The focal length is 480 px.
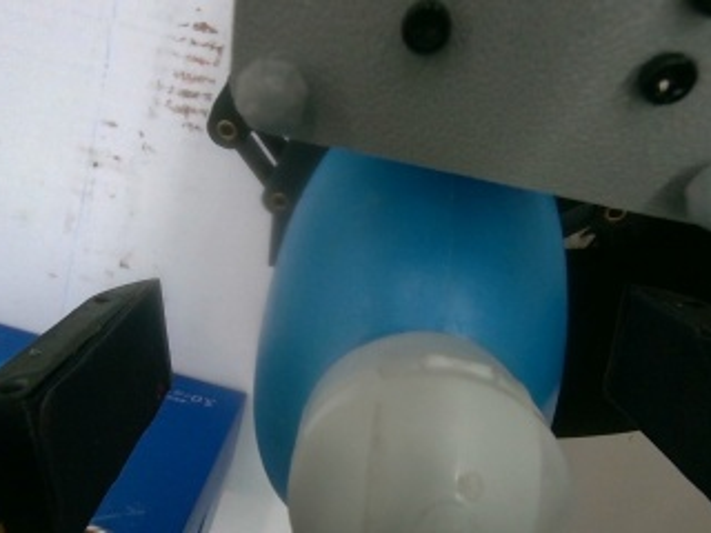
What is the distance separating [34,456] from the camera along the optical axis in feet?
0.230

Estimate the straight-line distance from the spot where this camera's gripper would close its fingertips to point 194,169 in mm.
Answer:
275

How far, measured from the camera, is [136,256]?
0.360 meters

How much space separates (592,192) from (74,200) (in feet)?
1.268

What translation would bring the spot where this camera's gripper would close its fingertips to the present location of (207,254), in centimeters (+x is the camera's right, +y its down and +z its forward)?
(-11.7, -1.7, 24.7)

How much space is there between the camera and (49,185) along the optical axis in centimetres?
34.9

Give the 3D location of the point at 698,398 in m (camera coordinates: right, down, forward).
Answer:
(0.062, 0.024, 0.089)

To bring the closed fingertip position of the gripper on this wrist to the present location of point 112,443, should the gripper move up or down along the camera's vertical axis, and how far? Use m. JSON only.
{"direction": "down", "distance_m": 0.027}

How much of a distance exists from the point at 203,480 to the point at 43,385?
0.236 meters

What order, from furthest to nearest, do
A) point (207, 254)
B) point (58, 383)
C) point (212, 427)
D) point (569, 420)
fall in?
point (569, 420) → point (207, 254) → point (212, 427) → point (58, 383)

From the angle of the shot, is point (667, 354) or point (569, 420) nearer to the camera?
point (667, 354)

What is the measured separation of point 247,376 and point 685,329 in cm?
33.4

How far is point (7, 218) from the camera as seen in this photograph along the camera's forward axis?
35.4 cm

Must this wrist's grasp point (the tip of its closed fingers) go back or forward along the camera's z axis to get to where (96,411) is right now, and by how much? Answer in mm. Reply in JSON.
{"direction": "back", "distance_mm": 28}

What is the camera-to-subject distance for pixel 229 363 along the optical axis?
14.94 inches

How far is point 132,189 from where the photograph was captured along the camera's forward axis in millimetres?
350

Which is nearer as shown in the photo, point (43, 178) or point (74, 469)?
point (74, 469)

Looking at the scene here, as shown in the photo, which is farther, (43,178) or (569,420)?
(569,420)

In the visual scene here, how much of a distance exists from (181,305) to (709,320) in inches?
13.53

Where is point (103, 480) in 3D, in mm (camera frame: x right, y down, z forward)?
(-48, 41, 89)

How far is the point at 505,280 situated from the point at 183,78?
0.331m

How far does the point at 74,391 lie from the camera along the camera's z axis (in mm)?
79

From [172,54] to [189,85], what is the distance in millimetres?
23

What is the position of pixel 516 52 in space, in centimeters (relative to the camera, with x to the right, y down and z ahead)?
(1.3, -1.8, 4.0)

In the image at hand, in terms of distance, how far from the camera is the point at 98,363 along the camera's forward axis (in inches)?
3.40

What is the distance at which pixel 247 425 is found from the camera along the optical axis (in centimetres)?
39.1

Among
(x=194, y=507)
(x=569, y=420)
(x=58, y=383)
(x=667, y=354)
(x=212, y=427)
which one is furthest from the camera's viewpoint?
(x=569, y=420)
